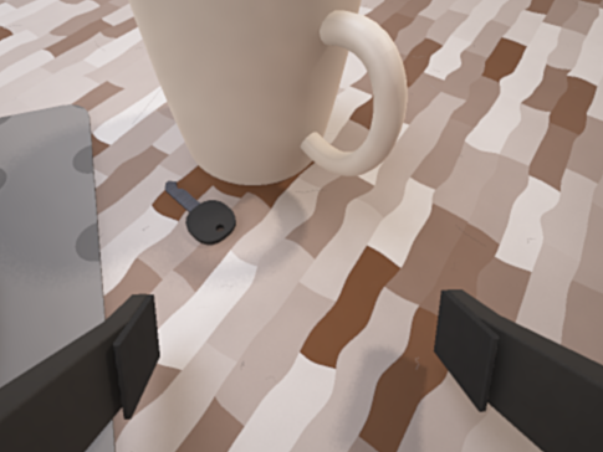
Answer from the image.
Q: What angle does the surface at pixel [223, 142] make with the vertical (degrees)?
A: 5
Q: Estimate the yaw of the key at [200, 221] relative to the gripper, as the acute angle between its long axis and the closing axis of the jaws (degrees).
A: 45
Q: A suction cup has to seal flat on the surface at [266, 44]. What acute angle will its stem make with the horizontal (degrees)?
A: 2
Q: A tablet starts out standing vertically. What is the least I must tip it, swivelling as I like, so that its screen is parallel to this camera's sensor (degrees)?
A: 57
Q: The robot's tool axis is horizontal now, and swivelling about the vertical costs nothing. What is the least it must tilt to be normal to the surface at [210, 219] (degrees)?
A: 89
